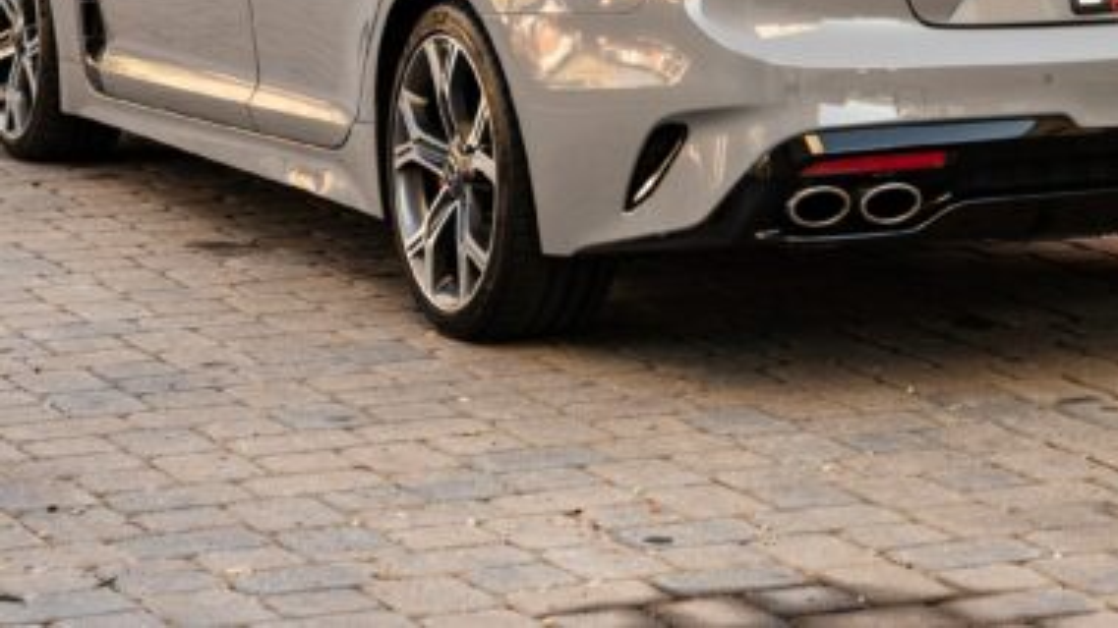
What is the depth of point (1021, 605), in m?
7.290
